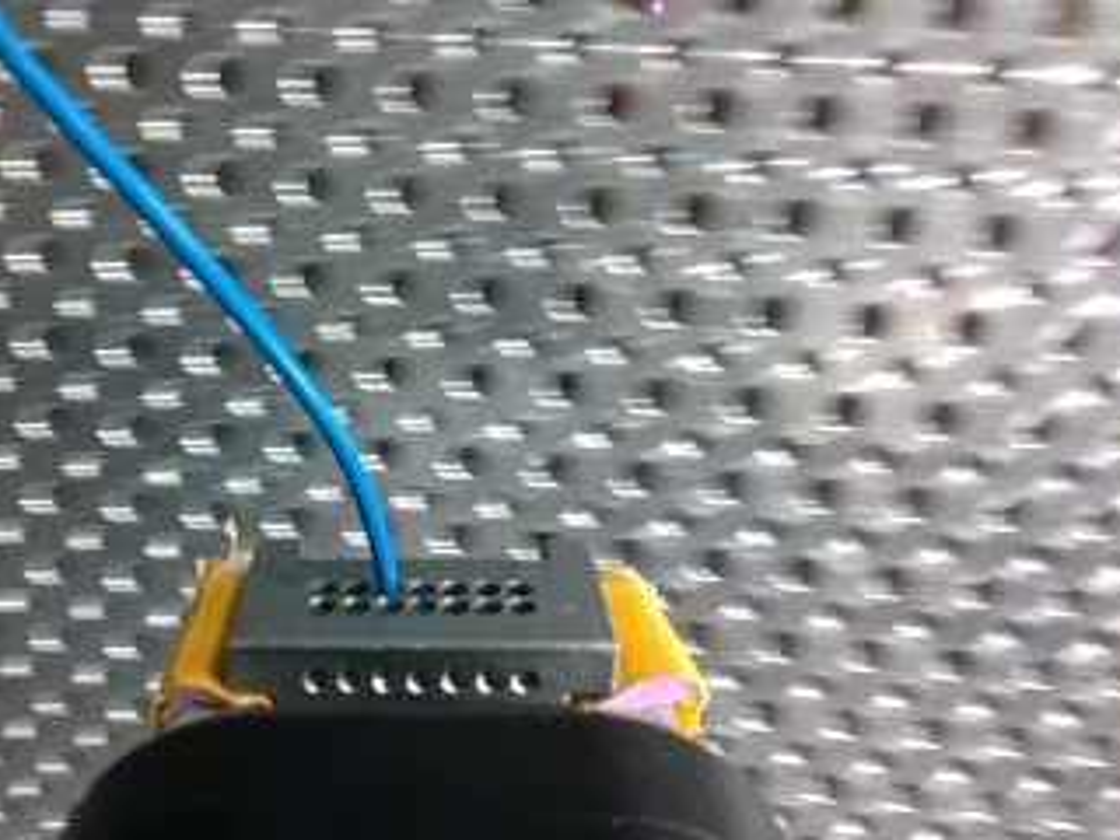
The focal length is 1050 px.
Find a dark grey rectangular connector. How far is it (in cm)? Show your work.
Position in the image: (491, 638)
Opposite edges: (236, 626), (610, 626)
Apparent span = 610 - 236 = 374 px
True span ≈ 4.0 cm
Depth = focal length · true span / apparent span = 1050 · 4.0 / 374 = 11.2 cm
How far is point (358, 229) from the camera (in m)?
0.228
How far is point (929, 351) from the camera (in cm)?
22.4
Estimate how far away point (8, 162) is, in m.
0.232
